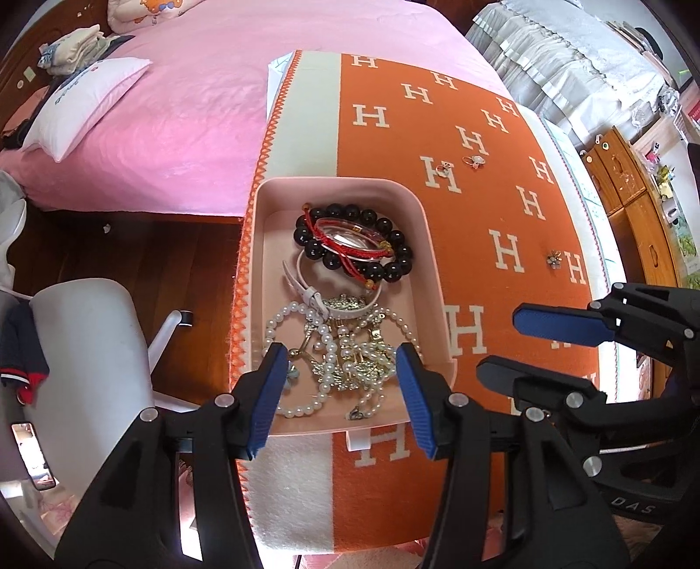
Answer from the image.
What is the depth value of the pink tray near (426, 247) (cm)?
About 19.0 centimeters.
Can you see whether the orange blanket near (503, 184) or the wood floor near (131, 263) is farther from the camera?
Probably the wood floor.
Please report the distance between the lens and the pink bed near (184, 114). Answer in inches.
Close to 16.7 inches.
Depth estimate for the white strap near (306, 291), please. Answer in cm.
Close to 18.3 centimeters.
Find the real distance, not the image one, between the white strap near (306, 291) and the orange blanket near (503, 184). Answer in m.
0.287 meters
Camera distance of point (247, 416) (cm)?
7.2 centimeters, roughly.
